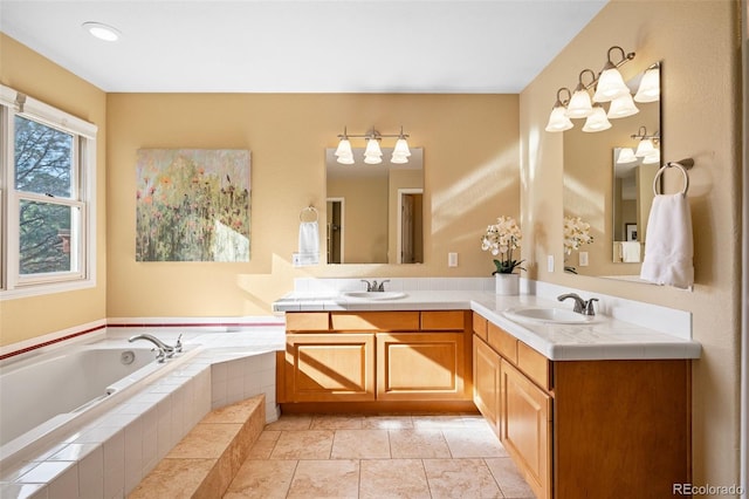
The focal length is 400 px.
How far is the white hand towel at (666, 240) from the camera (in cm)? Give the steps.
Endpoints: (679, 191), (667, 286)
Actual size ≈ 35.3 cm
Apparent size = √((679 - 667)² + (286 - 191)²) = 96 px
Depth = focal length × actual size / apparent size = 400 × 35.3 / 96 = 147.1 cm
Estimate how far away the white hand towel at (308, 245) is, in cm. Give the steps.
Endpoints: (309, 221), (308, 264)
Actual size ≈ 34.2 cm
Apparent size = √((309 - 308)² + (264 - 221)²) = 43 px
Depth = focal length × actual size / apparent size = 400 × 34.2 / 43 = 318.1 cm
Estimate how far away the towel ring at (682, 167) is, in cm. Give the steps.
Endpoints: (653, 180), (689, 180)
Actual size ≈ 13.9 cm
Apparent size = 689 - 653 = 36 px
Depth = focal length × actual size / apparent size = 400 × 13.9 / 36 = 154.4 cm
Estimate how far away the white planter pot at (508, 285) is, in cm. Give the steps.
Endpoints: (495, 284), (519, 284)
Actual size ≈ 17.8 cm
Apparent size = 519 - 495 = 24 px
Depth = focal length × actual size / apparent size = 400 × 17.8 / 24 = 296.7 cm
